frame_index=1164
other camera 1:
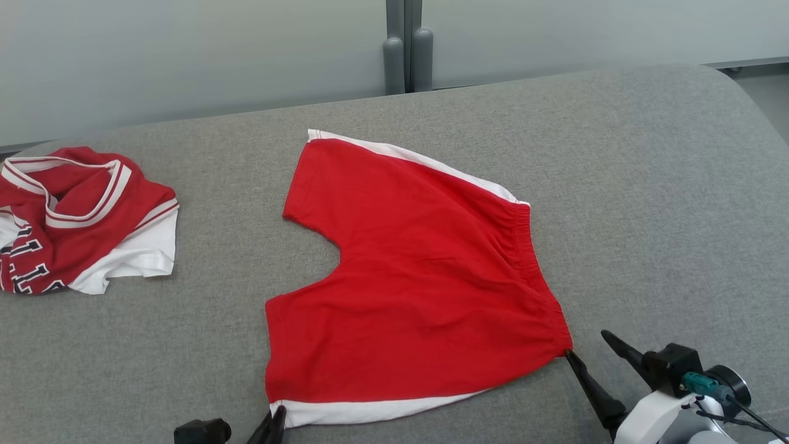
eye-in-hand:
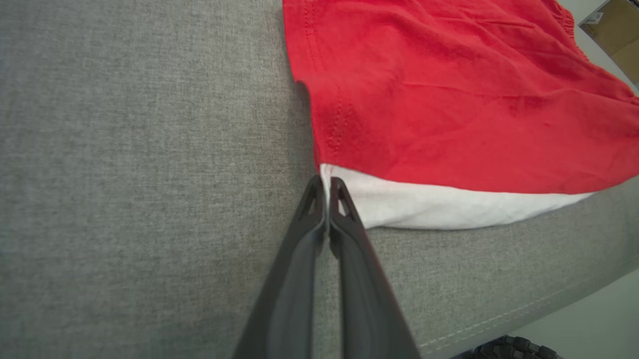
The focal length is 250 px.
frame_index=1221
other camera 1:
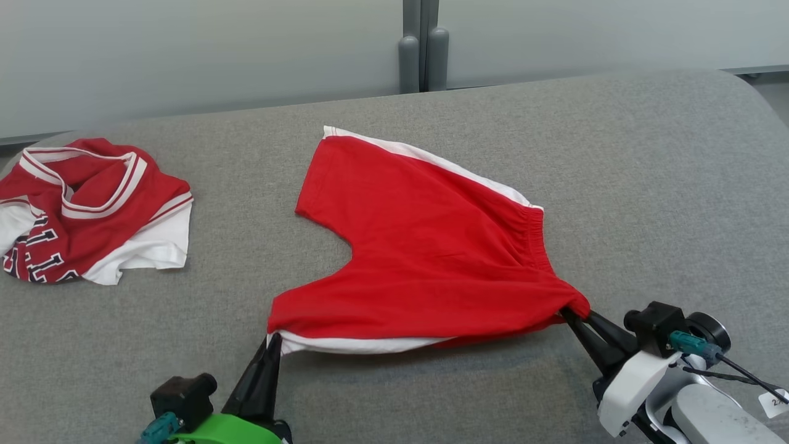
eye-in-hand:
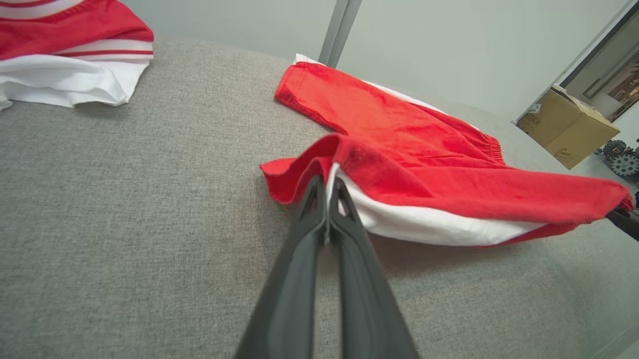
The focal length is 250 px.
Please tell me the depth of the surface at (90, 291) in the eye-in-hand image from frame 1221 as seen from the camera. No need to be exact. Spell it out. Eleven centimetres
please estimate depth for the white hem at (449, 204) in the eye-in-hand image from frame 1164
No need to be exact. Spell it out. Thirteen centimetres
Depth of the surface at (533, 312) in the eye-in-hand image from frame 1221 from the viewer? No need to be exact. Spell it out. Twenty centimetres
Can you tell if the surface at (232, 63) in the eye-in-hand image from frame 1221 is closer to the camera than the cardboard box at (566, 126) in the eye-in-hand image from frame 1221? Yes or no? Yes
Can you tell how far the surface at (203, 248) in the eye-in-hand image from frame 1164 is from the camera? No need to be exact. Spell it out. Nine centimetres
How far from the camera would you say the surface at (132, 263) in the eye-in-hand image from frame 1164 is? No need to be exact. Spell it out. Eight centimetres
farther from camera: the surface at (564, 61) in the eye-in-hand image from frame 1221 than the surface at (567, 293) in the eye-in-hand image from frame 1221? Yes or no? Yes
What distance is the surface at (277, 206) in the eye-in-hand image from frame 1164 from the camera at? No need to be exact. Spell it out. Ten centimetres
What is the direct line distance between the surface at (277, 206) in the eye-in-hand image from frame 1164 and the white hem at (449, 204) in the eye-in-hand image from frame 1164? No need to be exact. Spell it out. Nine centimetres
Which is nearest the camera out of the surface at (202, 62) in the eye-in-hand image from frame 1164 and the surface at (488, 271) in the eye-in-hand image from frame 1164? The surface at (202, 62) in the eye-in-hand image from frame 1164
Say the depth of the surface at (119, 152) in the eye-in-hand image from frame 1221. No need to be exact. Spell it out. Sixteen centimetres
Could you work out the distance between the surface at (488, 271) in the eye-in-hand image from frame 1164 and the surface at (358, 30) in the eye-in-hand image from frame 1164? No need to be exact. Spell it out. Sixteen centimetres
